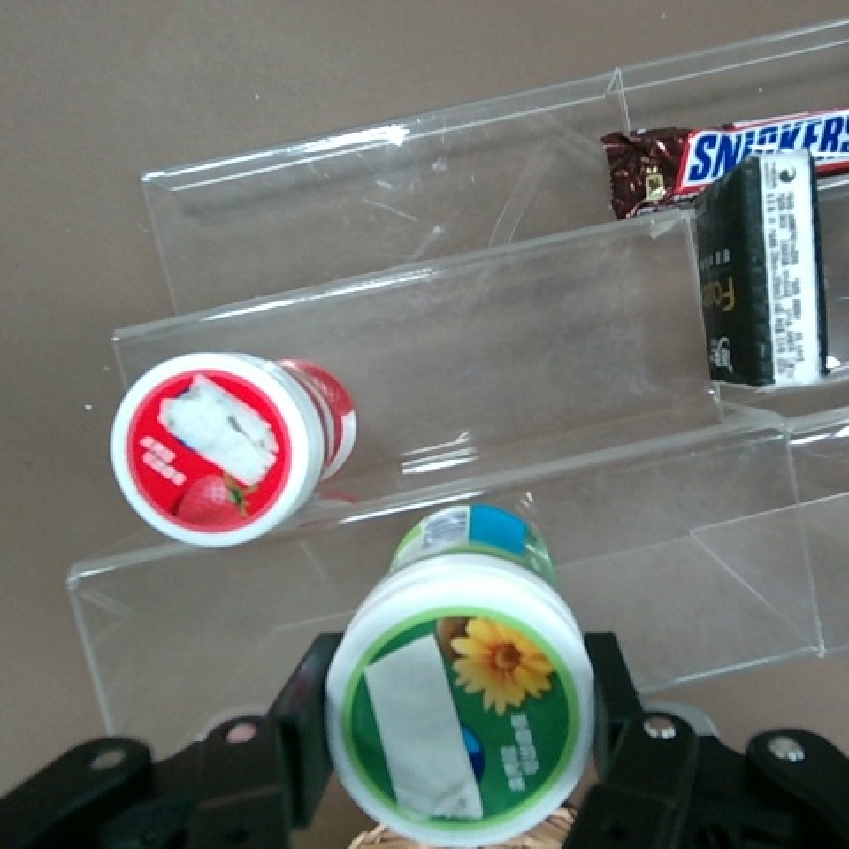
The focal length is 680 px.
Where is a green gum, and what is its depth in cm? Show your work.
Location: (462, 699)
Endpoints: (326, 676), (593, 676)
Apparent span = 593 - 326 = 267 px
Physical span ≈ 5.1 cm
Distance from the camera = focal length * physical span / apparent span = 680 * 5.1 / 267 = 13.0 cm
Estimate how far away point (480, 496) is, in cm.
21.6
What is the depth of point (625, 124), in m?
0.352
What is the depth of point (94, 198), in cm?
34.6
